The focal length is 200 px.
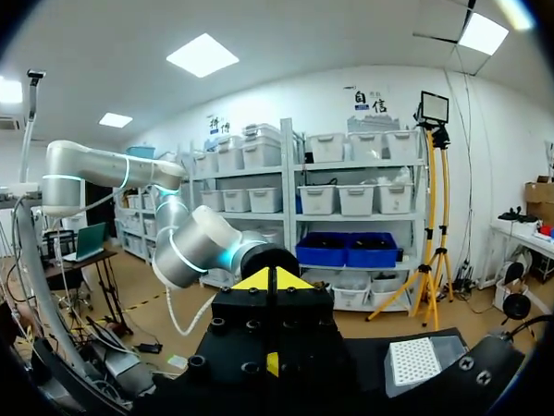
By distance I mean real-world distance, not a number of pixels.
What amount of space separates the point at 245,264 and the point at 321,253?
4.611 feet

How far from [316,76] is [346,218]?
1.745m

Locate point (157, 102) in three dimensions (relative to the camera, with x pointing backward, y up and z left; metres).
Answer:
(-2.341, 1.662, 1.902)

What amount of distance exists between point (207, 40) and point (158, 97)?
152.8cm

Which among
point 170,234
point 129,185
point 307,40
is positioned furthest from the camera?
point 307,40

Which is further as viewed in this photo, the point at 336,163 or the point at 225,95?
the point at 225,95

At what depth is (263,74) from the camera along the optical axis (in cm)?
201.8

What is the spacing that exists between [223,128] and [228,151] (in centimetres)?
87.9

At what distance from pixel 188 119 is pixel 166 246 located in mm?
3176

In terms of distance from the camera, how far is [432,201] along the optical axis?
1.085 meters

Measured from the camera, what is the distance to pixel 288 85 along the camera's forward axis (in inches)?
82.34

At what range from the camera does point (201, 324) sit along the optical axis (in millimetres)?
1469

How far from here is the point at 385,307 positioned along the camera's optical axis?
1361 mm

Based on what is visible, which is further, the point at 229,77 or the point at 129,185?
the point at 229,77

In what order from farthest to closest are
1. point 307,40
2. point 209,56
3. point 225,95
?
point 225,95 → point 209,56 → point 307,40

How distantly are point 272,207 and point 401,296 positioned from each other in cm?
155.6

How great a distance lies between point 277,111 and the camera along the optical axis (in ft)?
7.147

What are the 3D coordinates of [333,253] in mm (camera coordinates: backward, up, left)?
(-1486, -367, -449)

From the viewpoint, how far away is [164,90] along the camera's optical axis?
2.056 meters

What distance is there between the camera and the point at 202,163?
203.8cm

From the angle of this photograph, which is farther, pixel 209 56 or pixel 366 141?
pixel 209 56

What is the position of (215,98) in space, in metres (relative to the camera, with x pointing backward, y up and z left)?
(-2.544, 1.669, 0.949)

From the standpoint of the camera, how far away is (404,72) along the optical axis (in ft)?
4.949
